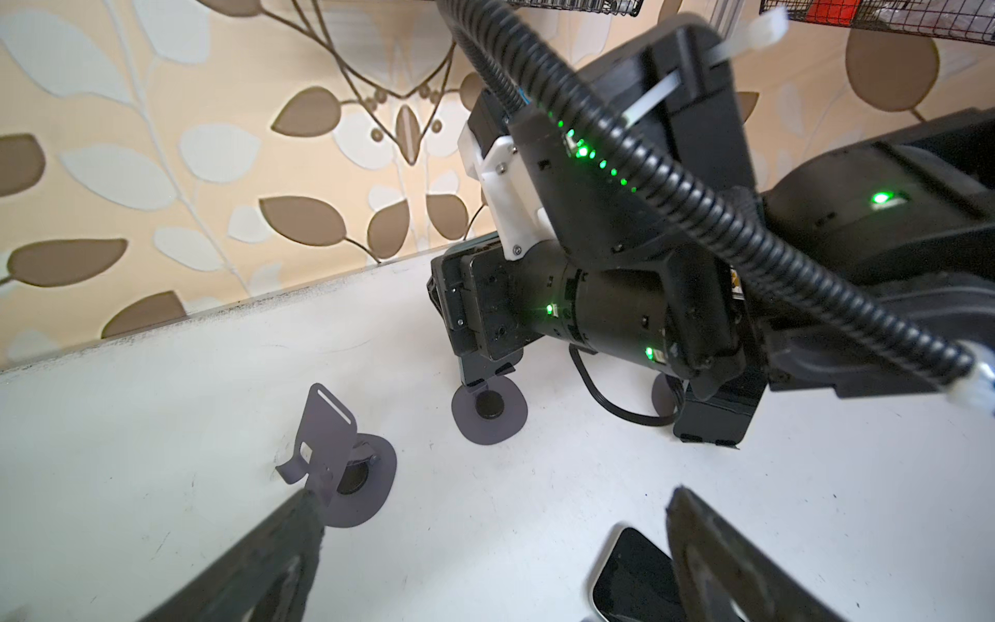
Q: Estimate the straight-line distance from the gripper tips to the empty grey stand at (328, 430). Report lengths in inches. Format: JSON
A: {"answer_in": 8.9}
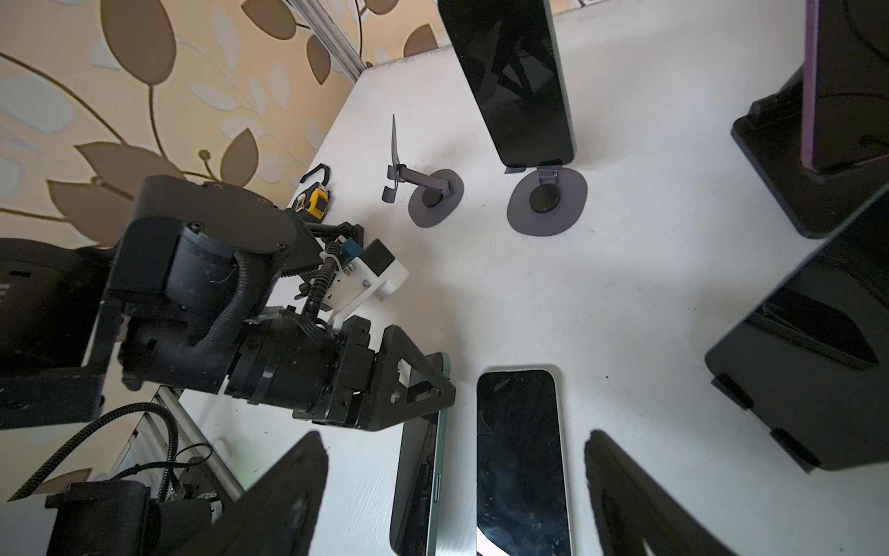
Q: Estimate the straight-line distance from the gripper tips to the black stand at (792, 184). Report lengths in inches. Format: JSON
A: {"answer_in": 12.2}
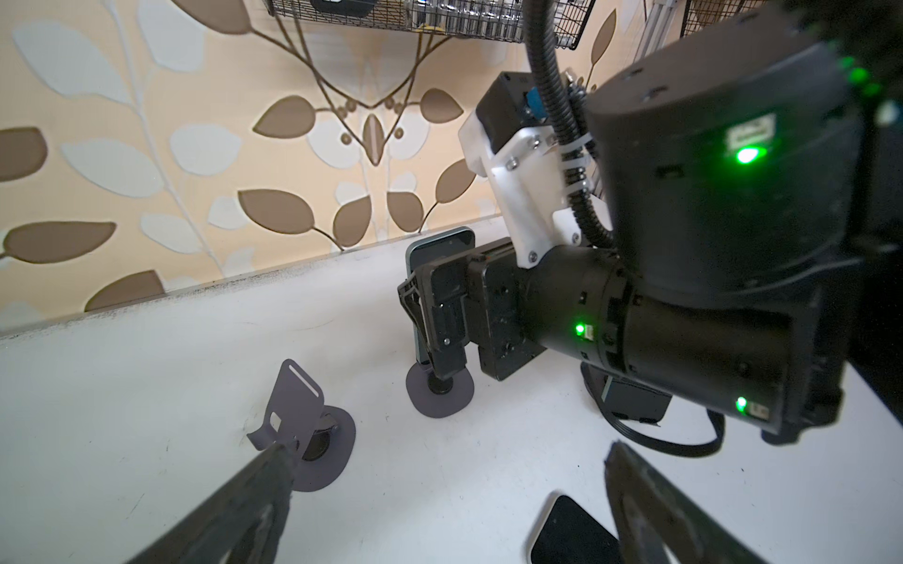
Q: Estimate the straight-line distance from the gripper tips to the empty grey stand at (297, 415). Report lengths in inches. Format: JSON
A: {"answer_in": 9.2}
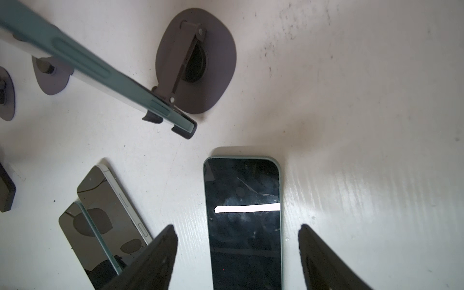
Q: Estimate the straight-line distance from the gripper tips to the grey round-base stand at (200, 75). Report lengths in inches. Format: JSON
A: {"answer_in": 4.9}
